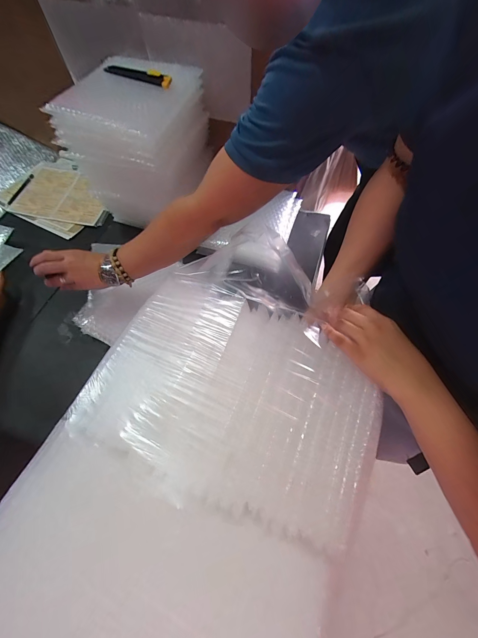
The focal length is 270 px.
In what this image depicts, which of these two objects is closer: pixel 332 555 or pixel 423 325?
pixel 332 555

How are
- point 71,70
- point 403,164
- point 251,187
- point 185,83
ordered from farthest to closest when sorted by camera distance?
1. point 71,70
2. point 185,83
3. point 251,187
4. point 403,164

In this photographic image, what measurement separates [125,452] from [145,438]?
0.028 m

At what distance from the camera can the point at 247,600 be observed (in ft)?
1.187

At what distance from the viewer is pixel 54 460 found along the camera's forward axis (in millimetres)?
305

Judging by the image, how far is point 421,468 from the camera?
428mm

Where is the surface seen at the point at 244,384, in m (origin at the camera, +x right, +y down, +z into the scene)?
(0.006, 0.077, 0.322)

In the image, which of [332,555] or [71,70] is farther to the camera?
[71,70]

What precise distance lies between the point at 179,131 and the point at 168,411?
586 mm

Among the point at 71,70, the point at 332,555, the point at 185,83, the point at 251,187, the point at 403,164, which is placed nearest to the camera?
the point at 332,555

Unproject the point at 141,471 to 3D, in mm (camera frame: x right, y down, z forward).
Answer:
(-106, 166, 298)

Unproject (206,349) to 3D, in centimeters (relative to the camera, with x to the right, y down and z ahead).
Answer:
(-4.0, 3.8, 33.9)

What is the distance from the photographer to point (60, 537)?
11.09 inches

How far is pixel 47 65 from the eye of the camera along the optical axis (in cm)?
66.4

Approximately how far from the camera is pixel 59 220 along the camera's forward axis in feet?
2.652

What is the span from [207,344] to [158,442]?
0.123 m

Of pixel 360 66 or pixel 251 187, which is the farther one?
pixel 251 187

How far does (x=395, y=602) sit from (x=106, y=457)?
116.8 cm

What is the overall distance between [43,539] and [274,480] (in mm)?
245

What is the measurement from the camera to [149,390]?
12.89 inches

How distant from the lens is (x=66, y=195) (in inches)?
33.28

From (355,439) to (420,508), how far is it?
3.606 ft

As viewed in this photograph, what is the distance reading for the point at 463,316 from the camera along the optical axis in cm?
32.3
